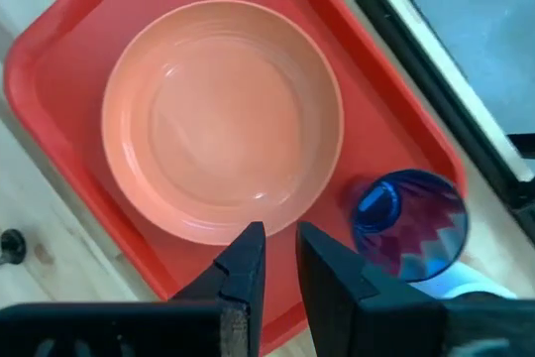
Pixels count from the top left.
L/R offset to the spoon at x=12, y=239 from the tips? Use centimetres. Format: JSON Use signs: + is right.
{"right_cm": -29.5}
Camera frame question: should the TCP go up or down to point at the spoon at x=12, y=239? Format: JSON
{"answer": "down"}
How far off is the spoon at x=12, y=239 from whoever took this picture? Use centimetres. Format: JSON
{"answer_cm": 37.6}
